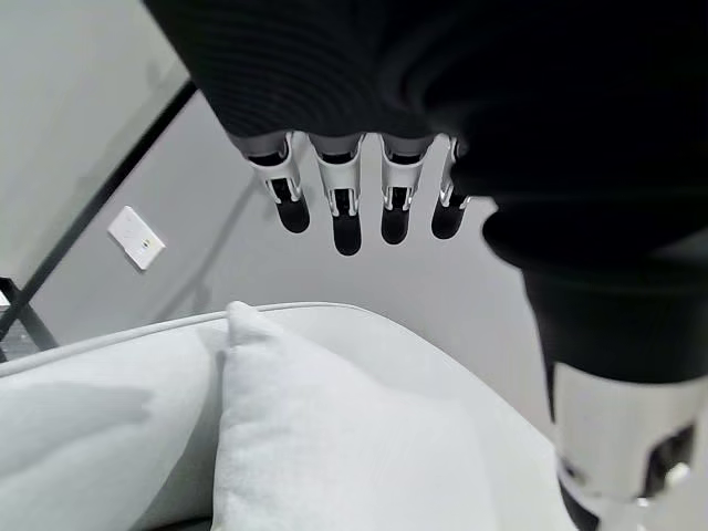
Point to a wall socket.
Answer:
(137, 238)

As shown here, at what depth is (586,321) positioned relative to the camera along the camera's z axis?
0.201ft

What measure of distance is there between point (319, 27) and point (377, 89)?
1.5 centimetres

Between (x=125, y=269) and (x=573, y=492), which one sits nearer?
(x=573, y=492)

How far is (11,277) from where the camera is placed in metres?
0.929

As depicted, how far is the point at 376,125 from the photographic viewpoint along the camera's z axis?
0.262 feet

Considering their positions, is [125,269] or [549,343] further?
[125,269]

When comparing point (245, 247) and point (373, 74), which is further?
point (245, 247)

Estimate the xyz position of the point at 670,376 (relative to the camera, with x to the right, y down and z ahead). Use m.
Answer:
(0.053, 0.016, 0.059)

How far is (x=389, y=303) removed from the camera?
0.658 metres

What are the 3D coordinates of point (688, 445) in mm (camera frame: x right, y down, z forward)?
(61, 30, 64)

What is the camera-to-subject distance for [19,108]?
29.06 inches

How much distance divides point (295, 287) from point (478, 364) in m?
0.381

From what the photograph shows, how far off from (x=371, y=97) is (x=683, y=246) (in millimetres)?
59

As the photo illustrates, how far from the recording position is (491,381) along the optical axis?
59.4 cm

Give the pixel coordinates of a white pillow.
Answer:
(333, 443)

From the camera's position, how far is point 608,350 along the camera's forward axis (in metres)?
0.061

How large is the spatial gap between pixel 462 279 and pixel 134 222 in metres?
0.789

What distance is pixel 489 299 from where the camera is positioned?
0.601 meters
